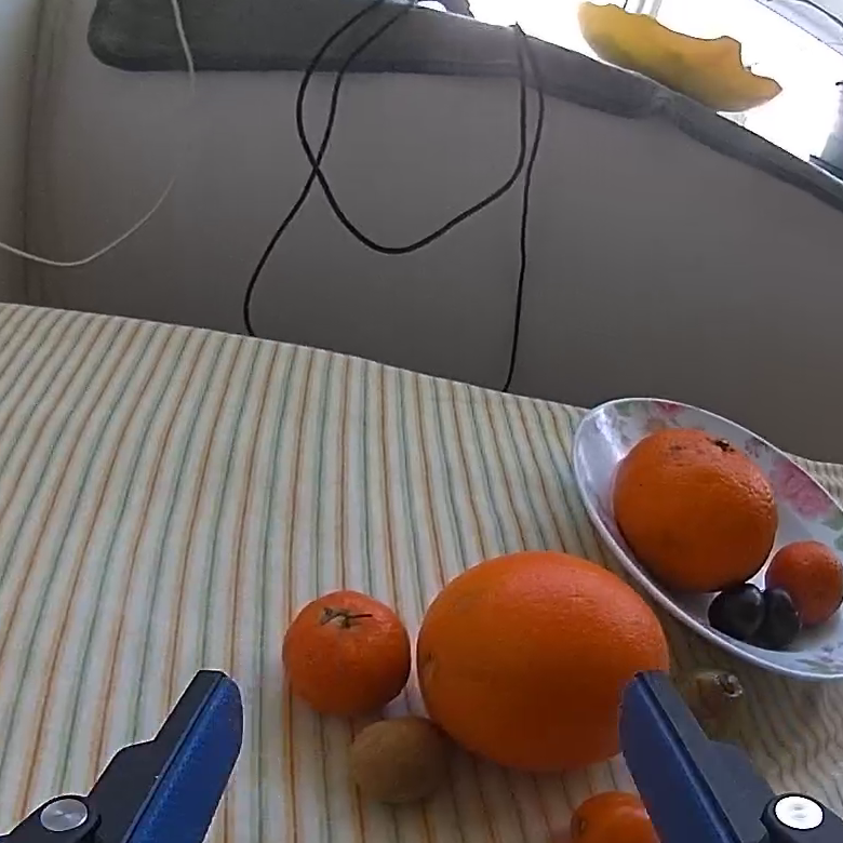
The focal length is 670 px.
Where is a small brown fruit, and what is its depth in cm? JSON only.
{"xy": [399, 761], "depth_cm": 16.6}
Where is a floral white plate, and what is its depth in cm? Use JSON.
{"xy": [837, 649], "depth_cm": 24.2}
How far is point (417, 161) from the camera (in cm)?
43.9
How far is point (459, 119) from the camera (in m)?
0.419
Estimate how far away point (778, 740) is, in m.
0.227
